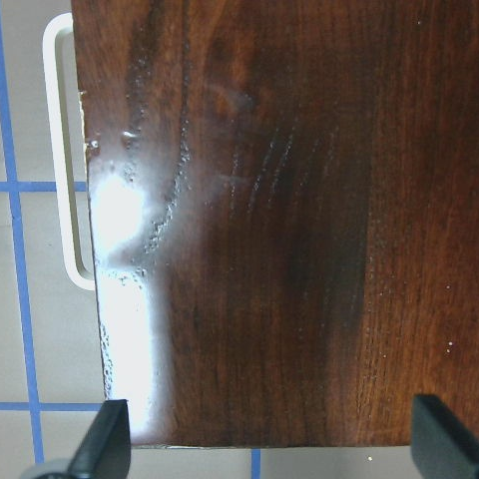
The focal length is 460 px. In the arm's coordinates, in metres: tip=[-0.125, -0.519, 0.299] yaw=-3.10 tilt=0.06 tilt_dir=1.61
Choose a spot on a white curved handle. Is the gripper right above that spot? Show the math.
White curved handle: pixel (61, 25)
Spot straight below the gripper: (254, 316)
Error right in the picture ≈ -0.107 m
Error up in the picture ≈ 0.164 m
Picture right, in the arm's axes = (cos(yaw), sin(yaw)) = (cos(-3.10), sin(-3.10)) = (-0.999, -0.042)
Picture up, in the arm's axes = (-sin(yaw), cos(yaw)) = (0.042, -0.999)
Move = error right * picture right + error up * picture up = -0.107 * (-0.999, -0.042) + 0.164 * (0.042, -0.999) = (0.114, -0.159) m
New position = tip + move = (-0.125, -0.519) + (0.114, -0.159) = (-0.011, -0.678) m
Length of the move = sqrt(0.114^2 + (-0.159)^2) = 0.196 m
Lined up (within 0.02 m)? 0.196 >= 0.02, so no
